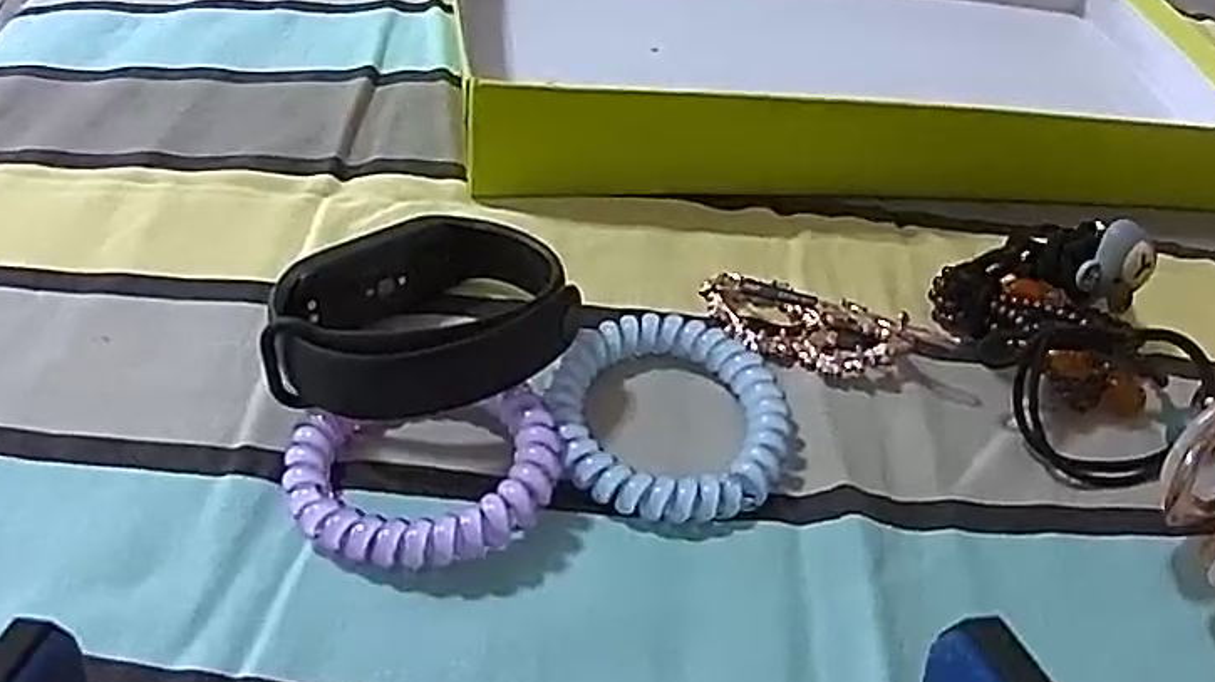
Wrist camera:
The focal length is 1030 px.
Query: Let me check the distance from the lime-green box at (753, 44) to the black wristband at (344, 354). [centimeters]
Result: 20.9cm.
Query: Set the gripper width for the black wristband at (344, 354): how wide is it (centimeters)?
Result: 6.7cm.
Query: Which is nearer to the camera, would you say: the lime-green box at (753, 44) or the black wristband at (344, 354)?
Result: The black wristband.
